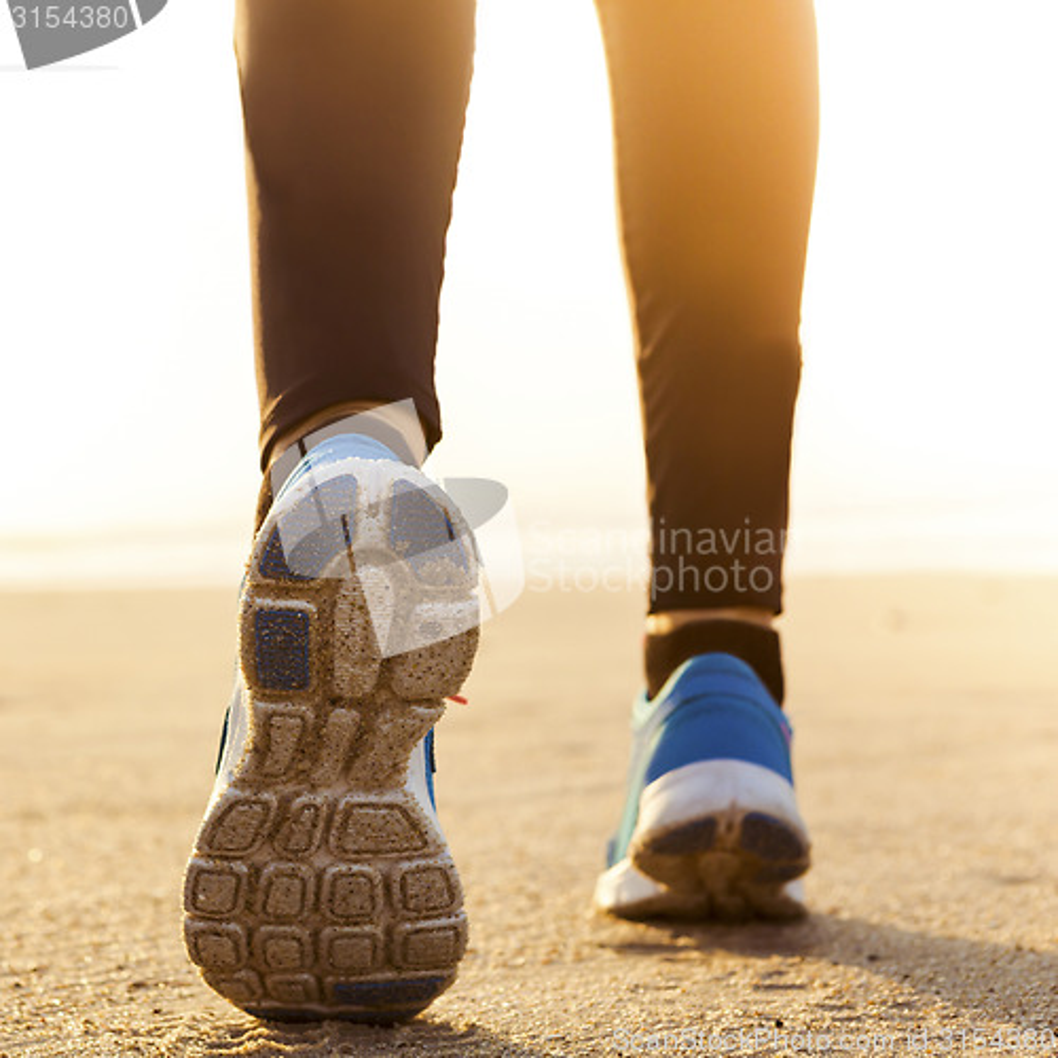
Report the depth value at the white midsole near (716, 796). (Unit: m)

1.024 m.

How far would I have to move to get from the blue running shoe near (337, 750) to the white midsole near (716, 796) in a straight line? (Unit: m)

0.254 m.

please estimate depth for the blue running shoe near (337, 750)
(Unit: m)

0.845 m.

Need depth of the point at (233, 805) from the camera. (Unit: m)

0.844 m.

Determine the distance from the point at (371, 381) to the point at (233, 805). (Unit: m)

0.198 m.

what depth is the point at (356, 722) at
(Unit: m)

0.842 m.

